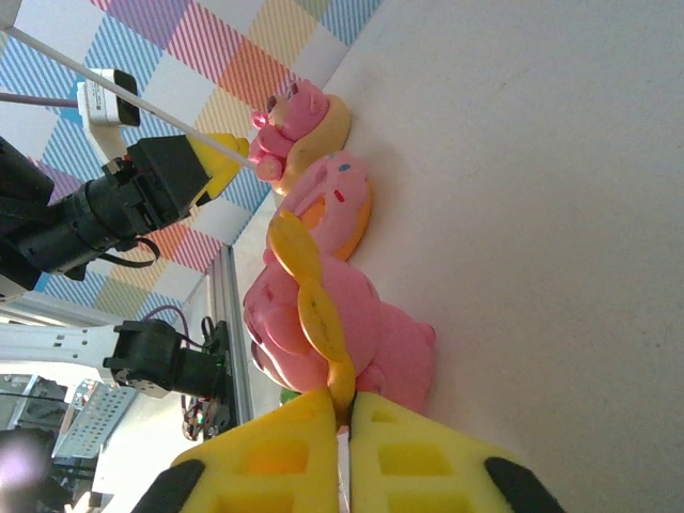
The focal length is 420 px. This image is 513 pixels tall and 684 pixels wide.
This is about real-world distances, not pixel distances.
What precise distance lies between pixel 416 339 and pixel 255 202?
0.743m

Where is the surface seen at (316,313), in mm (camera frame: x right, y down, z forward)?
(-4, 11, 87)

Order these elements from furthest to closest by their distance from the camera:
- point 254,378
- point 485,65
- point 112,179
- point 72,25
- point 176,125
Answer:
point 72,25
point 254,378
point 112,179
point 176,125
point 485,65

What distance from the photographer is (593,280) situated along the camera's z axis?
0.310 ft

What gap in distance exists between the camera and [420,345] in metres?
0.117

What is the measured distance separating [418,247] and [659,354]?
0.078 metres

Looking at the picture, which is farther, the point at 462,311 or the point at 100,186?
the point at 100,186

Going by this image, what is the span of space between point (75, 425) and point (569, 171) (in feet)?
3.686

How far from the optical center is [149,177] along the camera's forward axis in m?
0.317

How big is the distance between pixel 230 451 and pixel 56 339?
56.0 centimetres

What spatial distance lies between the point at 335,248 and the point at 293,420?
0.095 metres

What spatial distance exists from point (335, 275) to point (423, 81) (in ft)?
0.410

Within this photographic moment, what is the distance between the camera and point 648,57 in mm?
105

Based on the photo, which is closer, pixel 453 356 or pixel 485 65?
pixel 453 356

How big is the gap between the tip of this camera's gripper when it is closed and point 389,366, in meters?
0.020

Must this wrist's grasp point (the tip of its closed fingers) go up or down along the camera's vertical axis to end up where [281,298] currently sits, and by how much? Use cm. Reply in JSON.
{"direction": "up", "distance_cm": 2.5}

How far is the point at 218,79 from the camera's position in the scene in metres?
0.682

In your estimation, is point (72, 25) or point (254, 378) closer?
point (254, 378)

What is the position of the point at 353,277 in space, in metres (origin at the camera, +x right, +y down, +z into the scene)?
(0.004, 0.005, 0.101)

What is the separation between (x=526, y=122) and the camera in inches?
5.06

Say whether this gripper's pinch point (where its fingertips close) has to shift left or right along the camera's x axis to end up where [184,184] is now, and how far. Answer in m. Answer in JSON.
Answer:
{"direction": "left", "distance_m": 0.118}

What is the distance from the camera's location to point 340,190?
0.546 ft

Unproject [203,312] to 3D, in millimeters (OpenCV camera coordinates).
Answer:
(-249, 102, 783)

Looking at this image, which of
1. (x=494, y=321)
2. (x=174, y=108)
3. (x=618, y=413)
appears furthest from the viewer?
(x=174, y=108)

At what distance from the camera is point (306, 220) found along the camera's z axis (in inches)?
7.71

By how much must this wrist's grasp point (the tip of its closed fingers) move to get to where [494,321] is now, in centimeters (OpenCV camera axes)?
(4.0, -1.8, 1.8)

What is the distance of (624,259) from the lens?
9.1cm
